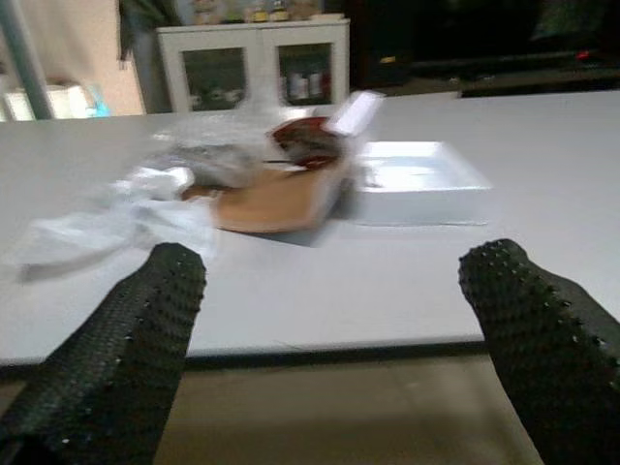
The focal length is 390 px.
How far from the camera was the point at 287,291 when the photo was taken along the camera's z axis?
0.775ft

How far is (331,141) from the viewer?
14.56 inches

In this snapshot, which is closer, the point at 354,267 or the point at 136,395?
the point at 136,395

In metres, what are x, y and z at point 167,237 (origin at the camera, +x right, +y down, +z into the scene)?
(-0.105, 0.008, 0.290)

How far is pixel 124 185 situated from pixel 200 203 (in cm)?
6.0

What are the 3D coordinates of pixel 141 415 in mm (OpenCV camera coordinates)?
(-28, 31, 66)

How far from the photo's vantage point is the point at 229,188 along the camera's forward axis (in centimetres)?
36.9

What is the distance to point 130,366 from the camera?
0.205 ft

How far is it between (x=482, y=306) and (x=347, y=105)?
0.811 feet

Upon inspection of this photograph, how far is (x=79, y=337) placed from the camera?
6.3cm

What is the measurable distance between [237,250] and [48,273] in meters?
0.123

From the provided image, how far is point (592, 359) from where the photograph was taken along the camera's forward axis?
62 mm

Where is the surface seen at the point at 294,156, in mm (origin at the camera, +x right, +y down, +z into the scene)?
(-15, -71, 396)

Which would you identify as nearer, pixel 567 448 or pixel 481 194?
pixel 567 448

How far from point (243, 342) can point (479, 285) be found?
0.435ft

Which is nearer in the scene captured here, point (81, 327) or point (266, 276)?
point (81, 327)

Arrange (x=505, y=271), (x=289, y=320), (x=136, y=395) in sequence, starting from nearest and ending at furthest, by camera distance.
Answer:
1. (x=136, y=395)
2. (x=505, y=271)
3. (x=289, y=320)

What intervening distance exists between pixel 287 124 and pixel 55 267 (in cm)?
21.8

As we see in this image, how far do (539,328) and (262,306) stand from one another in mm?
168

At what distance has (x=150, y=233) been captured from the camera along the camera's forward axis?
0.297 meters

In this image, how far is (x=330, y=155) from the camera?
38.3 centimetres

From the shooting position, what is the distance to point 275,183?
1.279 ft

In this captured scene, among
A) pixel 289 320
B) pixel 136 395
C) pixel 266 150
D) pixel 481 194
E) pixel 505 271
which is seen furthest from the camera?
pixel 266 150
